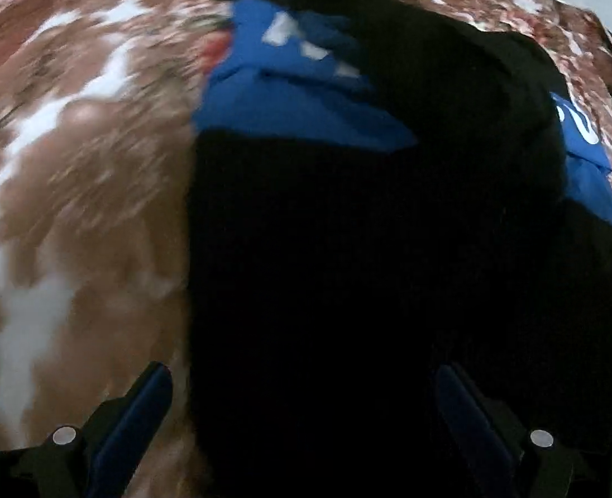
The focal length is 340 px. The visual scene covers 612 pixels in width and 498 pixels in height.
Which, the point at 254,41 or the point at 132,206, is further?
the point at 254,41

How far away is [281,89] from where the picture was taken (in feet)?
0.91

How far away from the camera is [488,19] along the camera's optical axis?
54.4cm

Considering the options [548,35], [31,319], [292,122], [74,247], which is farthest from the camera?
[548,35]

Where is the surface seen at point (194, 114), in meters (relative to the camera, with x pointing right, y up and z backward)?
(-0.087, 0.106, -0.246)

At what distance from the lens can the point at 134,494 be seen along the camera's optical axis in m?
0.13

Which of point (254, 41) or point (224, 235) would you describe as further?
point (254, 41)

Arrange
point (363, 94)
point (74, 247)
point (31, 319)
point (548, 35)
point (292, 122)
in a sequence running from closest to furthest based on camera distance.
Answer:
point (31, 319) → point (74, 247) → point (292, 122) → point (363, 94) → point (548, 35)

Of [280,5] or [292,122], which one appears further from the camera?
[280,5]

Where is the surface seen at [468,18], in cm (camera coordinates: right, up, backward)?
(32.7, 47.5, -52.5)

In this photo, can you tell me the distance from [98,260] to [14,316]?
74 millimetres

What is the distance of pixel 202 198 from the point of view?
0.710 ft

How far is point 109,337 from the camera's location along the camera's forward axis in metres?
0.17

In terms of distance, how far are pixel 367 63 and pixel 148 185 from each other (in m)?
0.24

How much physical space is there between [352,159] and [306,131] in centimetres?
4.3

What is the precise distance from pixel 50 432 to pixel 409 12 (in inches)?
21.25

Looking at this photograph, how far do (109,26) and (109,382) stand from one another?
430 mm

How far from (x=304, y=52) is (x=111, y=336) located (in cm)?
30.1

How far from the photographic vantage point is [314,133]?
262 mm

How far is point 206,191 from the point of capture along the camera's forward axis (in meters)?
0.22

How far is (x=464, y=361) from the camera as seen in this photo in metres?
0.20

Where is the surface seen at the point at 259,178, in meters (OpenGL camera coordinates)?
(-0.031, 0.049, -0.230)

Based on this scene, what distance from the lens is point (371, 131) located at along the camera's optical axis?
0.919 ft
